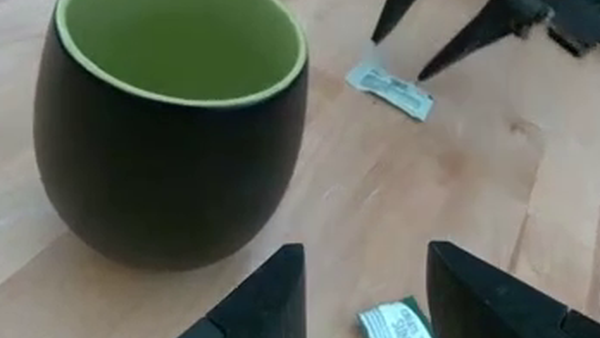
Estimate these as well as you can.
### To make more packing room between the gripper and the mug, which direction should the mug be pushed, as seen from the camera, left or right?
Left.

### From the camera's own point of view, is the mug toward its right or left?
Left.

